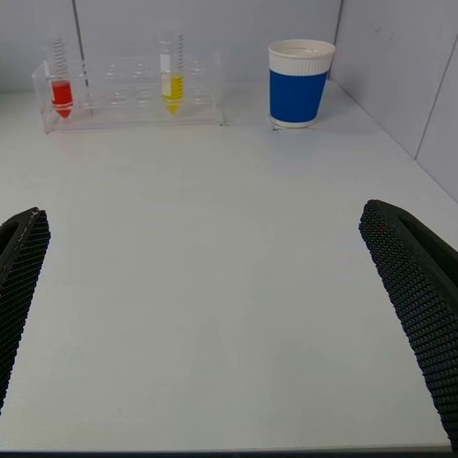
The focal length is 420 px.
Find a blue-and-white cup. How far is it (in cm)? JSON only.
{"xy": [301, 58], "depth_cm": 46.3}
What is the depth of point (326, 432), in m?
0.216
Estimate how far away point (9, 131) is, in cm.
56.0
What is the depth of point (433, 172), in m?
0.419
